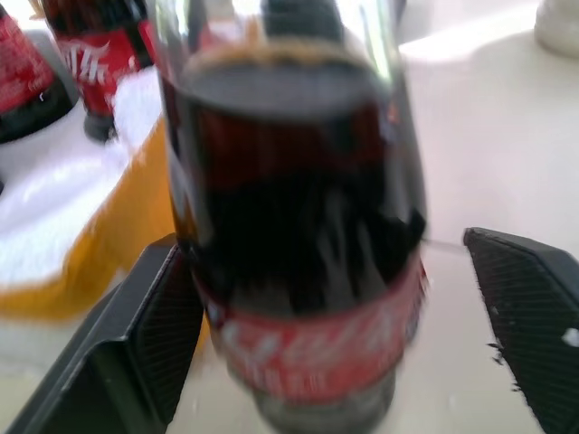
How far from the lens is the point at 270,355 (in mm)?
66

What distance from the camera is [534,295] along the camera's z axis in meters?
0.069

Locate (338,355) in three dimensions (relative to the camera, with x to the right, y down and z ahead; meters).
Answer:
(0.010, 0.026, 0.068)

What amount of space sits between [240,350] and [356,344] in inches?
0.87

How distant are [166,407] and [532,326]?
7.1 centimetres

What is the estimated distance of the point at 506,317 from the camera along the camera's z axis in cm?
7.8

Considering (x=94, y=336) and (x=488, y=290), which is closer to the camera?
(x=94, y=336)

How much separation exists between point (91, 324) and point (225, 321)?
0.073 ft

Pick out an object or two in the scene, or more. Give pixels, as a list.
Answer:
- sixth bottle [298,226]

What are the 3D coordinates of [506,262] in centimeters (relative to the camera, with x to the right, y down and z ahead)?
(4.9, 1.0, 7.8)

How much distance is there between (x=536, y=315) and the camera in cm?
6.8

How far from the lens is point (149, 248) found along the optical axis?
0.073m

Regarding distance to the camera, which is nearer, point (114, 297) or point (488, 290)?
point (114, 297)

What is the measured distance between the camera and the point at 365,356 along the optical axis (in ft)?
0.231

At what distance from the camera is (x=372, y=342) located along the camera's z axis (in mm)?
70

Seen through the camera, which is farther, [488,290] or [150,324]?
[488,290]

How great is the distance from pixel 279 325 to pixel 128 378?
0.026m

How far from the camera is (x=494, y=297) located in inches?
3.25
